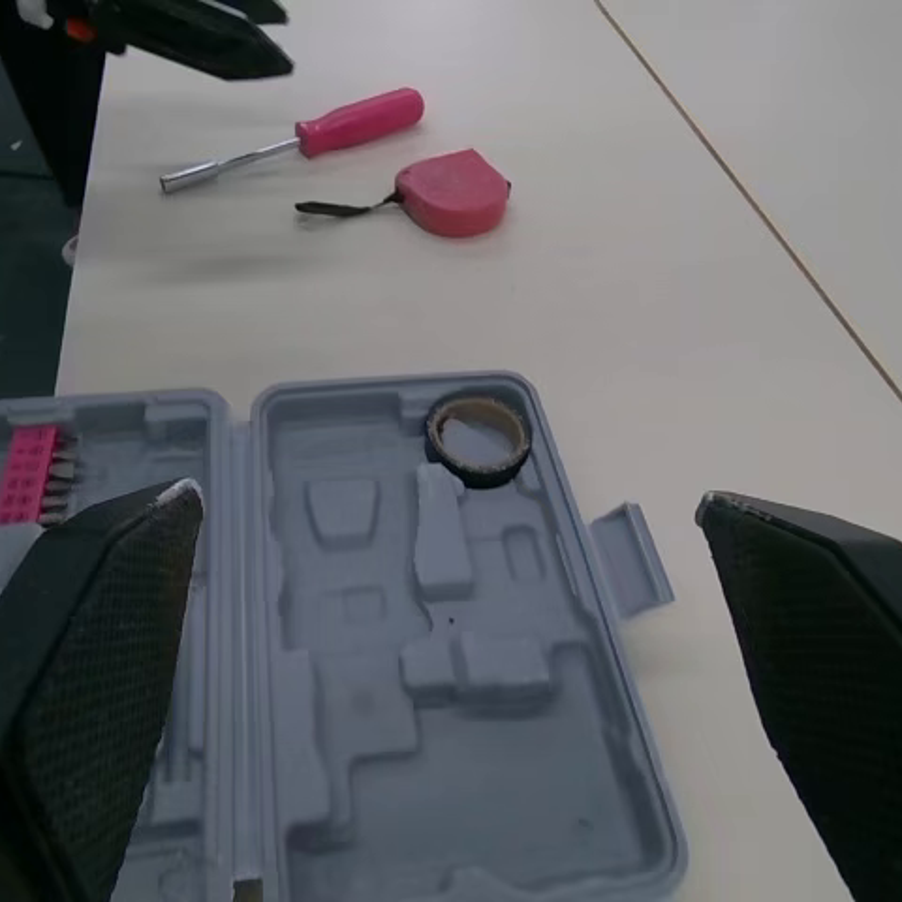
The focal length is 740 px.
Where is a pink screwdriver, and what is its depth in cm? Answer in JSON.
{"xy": [367, 121], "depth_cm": 44.9}
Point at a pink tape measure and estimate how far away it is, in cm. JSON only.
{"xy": [455, 196], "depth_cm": 40.6}
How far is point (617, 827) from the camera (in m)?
0.222
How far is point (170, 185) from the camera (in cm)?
42.0
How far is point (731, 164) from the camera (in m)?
0.486
